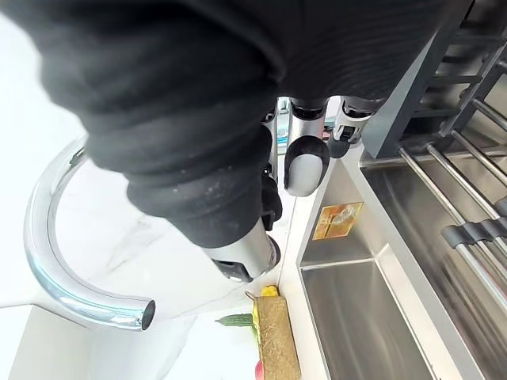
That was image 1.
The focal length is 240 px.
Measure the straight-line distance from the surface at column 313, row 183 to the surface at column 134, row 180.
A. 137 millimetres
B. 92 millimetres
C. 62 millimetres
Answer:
B
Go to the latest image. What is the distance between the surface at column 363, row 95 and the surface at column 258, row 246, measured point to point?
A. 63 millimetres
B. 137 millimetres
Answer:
A
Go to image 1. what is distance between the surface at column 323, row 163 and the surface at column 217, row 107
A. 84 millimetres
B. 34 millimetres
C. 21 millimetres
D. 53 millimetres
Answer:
A
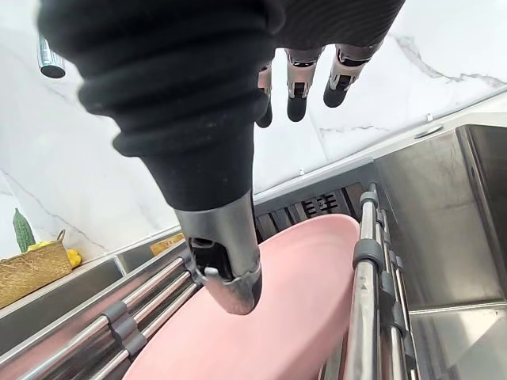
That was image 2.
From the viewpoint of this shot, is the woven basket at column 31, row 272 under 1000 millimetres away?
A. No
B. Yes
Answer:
B
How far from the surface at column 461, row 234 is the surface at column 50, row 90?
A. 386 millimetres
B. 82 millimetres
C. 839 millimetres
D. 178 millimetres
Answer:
C
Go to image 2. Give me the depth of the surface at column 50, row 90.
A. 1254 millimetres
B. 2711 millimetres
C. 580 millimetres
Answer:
C
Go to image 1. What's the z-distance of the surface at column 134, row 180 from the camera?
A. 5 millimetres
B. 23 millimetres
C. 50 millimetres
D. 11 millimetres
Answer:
C
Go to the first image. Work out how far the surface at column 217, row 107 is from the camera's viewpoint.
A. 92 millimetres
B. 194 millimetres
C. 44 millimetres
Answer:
C
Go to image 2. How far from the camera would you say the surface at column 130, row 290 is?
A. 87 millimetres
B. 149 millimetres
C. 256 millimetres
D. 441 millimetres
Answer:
C
